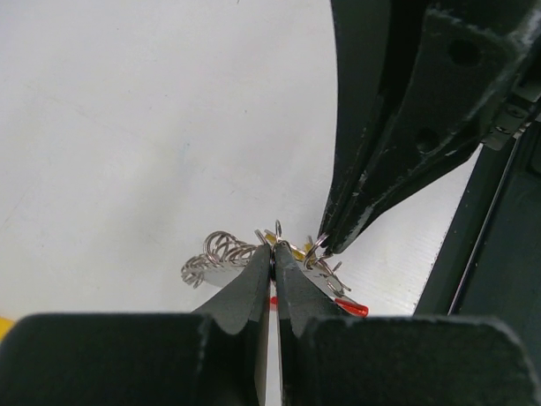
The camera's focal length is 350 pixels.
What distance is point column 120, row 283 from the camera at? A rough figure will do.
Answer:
That's 0.37 meters.
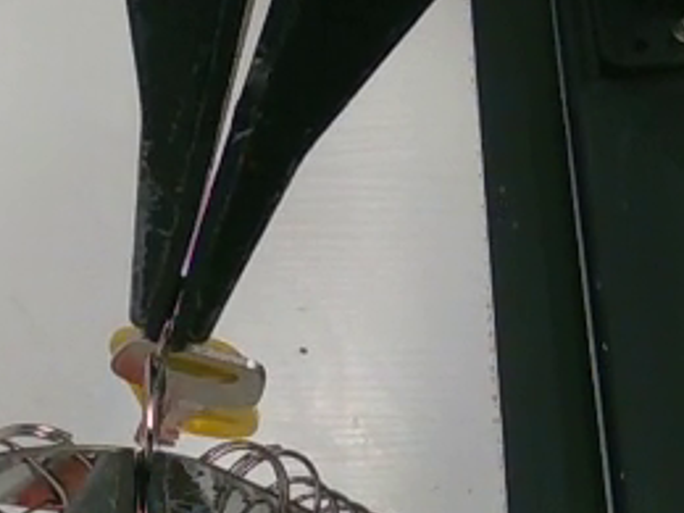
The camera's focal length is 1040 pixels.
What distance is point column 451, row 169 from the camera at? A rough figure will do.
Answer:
That's 0.44 meters.
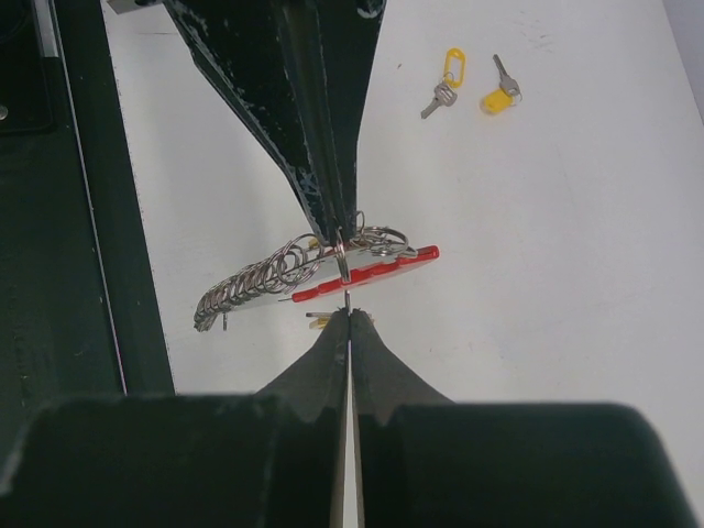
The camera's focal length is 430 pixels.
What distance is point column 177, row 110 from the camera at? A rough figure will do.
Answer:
That's 0.37 meters.
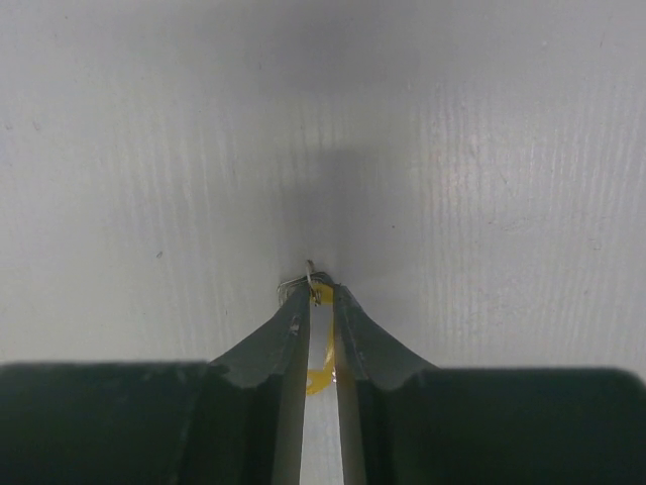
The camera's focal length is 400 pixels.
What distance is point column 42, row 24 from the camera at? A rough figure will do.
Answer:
That's 0.14 meters.
